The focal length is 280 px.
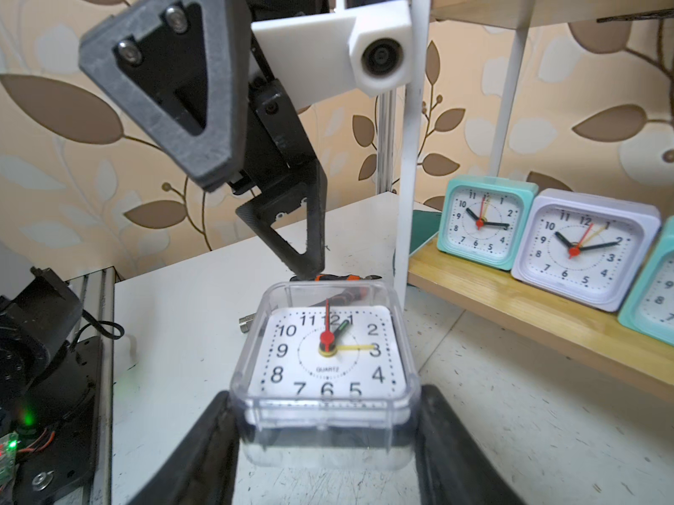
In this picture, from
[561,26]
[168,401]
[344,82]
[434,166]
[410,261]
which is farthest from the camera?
[434,166]

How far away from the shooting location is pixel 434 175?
75.0 centimetres

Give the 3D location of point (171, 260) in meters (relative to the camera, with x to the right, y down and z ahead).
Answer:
(-0.377, 0.016, 0.621)

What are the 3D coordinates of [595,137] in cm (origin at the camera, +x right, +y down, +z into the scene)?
(41.6, -17.4, 47.8)

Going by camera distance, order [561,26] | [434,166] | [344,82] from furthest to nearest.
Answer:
[434,166] > [561,26] > [344,82]

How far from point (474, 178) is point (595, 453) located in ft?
0.869

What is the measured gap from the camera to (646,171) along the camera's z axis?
445 mm

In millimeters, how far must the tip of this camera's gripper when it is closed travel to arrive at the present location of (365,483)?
217

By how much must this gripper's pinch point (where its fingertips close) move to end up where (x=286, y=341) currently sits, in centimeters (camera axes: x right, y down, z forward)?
(-1.3, -2.0, 0.3)

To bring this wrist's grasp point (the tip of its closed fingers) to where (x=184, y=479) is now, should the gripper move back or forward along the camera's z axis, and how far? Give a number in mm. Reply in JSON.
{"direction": "back", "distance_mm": 30}

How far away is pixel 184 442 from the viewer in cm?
7.3

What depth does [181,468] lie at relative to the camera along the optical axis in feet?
0.218

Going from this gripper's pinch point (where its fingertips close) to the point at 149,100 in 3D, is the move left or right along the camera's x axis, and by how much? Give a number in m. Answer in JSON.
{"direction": "left", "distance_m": 0.059}

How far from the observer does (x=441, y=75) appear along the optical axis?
65.1 centimetres

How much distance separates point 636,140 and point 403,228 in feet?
1.569

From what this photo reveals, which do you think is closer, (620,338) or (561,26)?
(620,338)

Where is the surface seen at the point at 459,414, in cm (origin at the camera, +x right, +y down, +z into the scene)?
(12.7, 15.8, 30.7)

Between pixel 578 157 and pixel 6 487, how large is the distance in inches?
32.88

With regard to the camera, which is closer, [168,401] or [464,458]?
[464,458]

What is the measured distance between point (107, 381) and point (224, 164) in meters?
0.403

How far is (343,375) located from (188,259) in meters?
0.591

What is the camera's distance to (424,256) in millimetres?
254

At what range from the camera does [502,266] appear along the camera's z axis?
22.4 cm

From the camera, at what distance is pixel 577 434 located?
0.948 feet

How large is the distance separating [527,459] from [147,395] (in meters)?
0.406

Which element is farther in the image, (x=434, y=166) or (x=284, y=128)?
(x=434, y=166)

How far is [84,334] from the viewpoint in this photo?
40.6 centimetres
